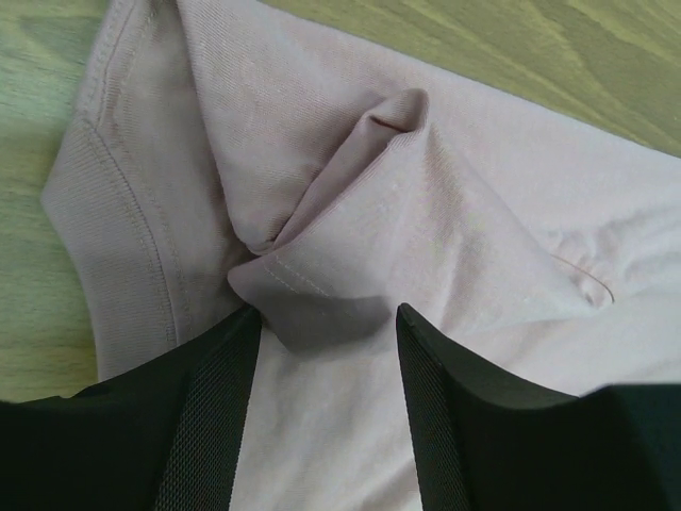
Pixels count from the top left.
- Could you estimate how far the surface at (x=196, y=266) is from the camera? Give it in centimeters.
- The surface at (x=196, y=266) sits about 13.9 cm away.
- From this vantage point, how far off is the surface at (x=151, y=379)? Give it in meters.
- Looks like 0.081 m.
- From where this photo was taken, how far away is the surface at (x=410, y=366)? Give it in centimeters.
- 12.2 cm, roughly.
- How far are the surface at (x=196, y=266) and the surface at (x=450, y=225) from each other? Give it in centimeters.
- Approximately 9.3 cm.
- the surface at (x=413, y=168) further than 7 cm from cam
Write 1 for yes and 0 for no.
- 1
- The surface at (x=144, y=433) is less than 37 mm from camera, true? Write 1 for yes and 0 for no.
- 0
